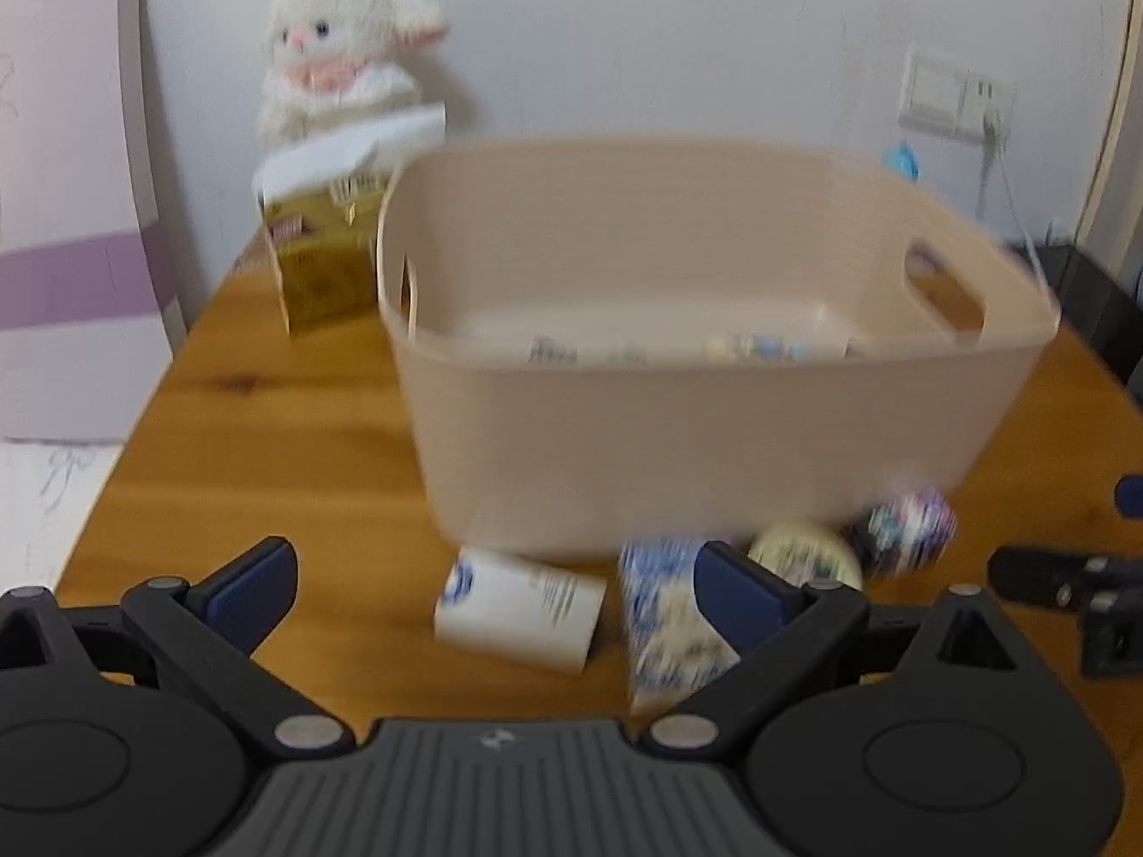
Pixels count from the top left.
The camera depth at the white tube is 23.2 cm.
Measured end to end, the white tube is approximately 6.0 cm.
The camera is separated from the blue-and-white packet by 21.7 cm.
